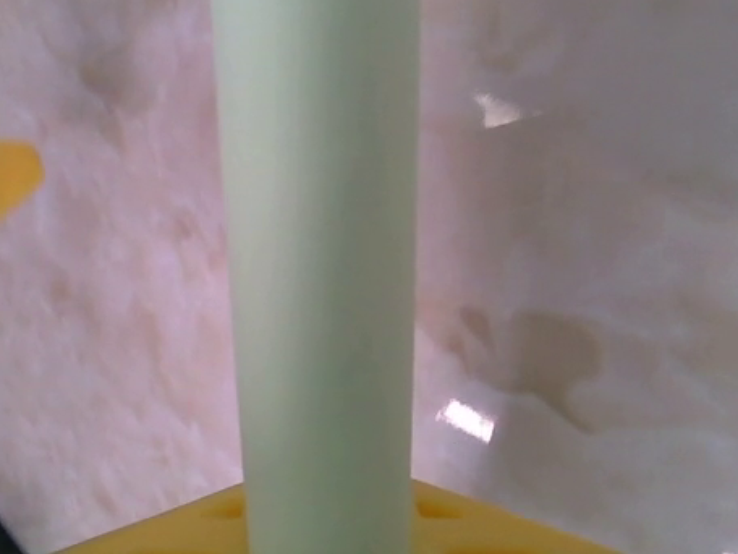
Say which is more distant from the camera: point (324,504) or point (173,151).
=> point (173,151)
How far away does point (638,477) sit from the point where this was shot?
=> 0.158 metres
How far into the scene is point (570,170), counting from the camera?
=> 0.158 metres
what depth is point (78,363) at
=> 0.311 metres
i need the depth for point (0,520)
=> 0.395 metres
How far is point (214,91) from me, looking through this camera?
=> 0.228 metres
